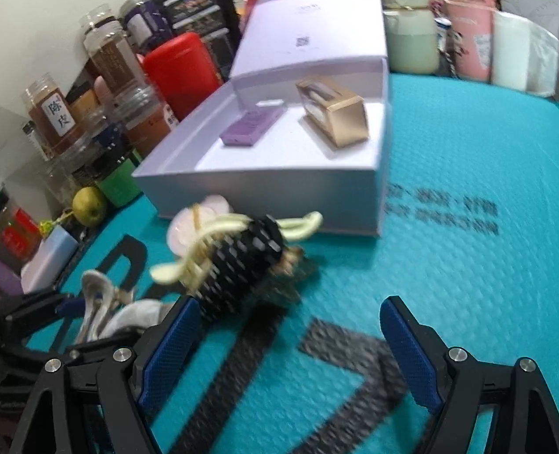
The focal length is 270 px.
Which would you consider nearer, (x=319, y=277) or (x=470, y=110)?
(x=319, y=277)

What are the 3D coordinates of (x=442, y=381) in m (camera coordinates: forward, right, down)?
(0.056, 0.045, 0.043)

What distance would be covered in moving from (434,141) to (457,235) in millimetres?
115

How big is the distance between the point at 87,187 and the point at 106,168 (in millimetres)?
68

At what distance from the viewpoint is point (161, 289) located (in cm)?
20.6

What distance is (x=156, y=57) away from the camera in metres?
0.298

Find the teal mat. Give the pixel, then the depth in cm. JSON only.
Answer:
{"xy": [493, 275], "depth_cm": 12.8}

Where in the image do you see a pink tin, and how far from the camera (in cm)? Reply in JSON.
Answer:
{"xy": [471, 38], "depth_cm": 24.2}

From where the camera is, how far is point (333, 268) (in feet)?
0.569

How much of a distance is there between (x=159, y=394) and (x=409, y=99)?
1.175 feet

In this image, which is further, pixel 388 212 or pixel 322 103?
pixel 322 103

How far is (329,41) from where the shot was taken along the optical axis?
29.1 centimetres

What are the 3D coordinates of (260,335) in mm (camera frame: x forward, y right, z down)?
(157, -12, 67)

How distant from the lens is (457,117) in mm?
234

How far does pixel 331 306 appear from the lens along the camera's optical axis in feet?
0.512

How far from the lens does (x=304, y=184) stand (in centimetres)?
16.6

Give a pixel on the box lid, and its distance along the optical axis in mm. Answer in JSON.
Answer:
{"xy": [318, 20], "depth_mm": 304}

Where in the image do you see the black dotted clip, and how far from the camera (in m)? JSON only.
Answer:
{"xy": [243, 271], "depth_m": 0.127}

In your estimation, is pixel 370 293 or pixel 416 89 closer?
pixel 370 293

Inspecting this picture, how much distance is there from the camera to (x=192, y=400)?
13.8 cm

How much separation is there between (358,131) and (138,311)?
0.236 metres
